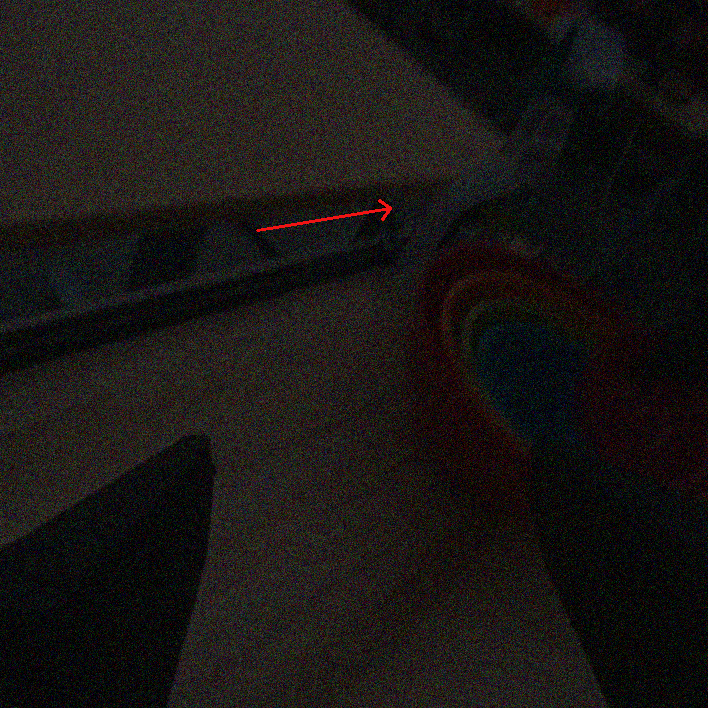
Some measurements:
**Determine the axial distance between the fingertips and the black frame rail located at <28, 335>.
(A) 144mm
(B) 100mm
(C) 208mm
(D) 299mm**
(D) 299mm

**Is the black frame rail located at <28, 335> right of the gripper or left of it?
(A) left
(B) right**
(A) left

